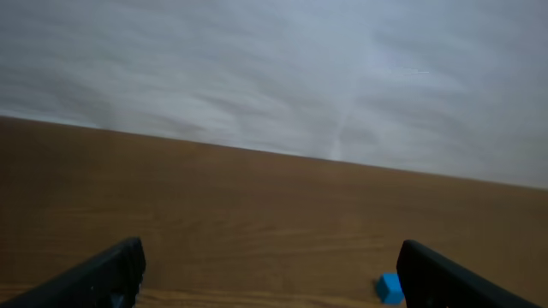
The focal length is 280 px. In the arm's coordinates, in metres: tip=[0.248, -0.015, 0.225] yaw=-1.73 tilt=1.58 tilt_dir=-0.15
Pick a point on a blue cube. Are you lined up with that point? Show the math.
Blue cube: at (390, 289)
Where the gripper would land if it went straight down: below the picture
Gap right in the picture ≈ 0.190 m
Gap up in the picture ≈ 0.183 m
Picture right, in the arm's axes = (cos(yaw), sin(yaw)) = (cos(-1.73), sin(-1.73)) = (-0.159, -0.987)
Picture up, in the arm's axes = (-sin(yaw), cos(yaw)) = (0.987, -0.159)
Move = gap right * picture right + gap up * picture up = 0.190 * (-0.159, -0.987) + 0.183 * (0.987, -0.159) = (0.150, -0.217) m
Goal = tip + move = (0.248, -0.015) + (0.150, -0.217) = (0.398, -0.232) m
Length of the move = sqrt(0.150^2 + (-0.217)^2) = 0.264 m
Lined up (within 0.02 m)? 0.264 >= 0.02, so no
